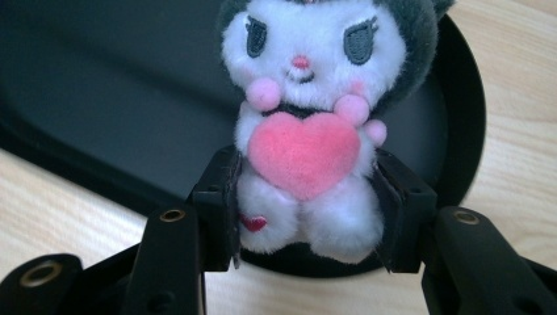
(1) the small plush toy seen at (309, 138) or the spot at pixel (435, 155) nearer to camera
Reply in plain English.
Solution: The small plush toy seen at (309, 138) is closer to the camera.
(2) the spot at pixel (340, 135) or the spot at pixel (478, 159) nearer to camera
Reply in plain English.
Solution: The spot at pixel (340, 135) is closer to the camera.
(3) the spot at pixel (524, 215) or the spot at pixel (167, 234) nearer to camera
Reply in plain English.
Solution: The spot at pixel (167, 234) is closer to the camera.
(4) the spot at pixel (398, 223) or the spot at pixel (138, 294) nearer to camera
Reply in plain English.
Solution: The spot at pixel (138, 294) is closer to the camera.
